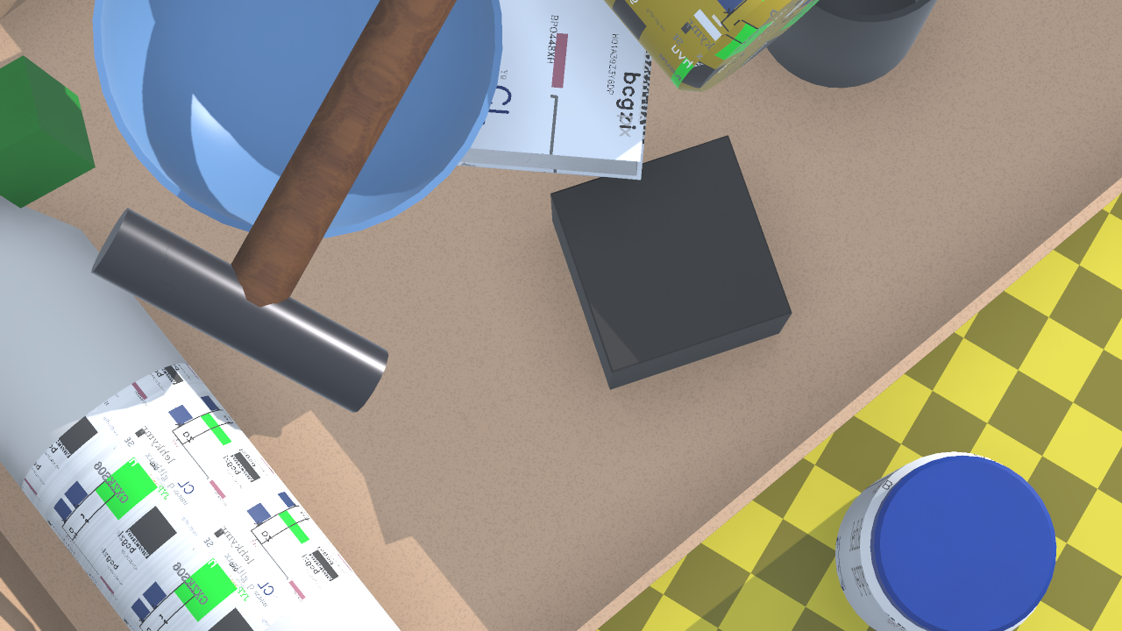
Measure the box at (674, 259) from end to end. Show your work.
True size: about 8.4 cm
Opposite edges: (577, 292), (762, 231)
Apparent size = sqrt((762 - 577)^2 + (292 - 231)^2) = 195 px
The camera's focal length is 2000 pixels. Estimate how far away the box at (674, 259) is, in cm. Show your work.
Depth = focal length * true size / apparent size = 2000 * 8.4 / 195 = 86.2 cm
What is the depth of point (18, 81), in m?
0.838
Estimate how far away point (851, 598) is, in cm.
87.4
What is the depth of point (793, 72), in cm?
92.9
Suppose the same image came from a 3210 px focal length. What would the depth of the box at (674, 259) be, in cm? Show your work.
Depth = focal length * true size / apparent size = 3210 * 8.4 / 195 = 138.3 cm
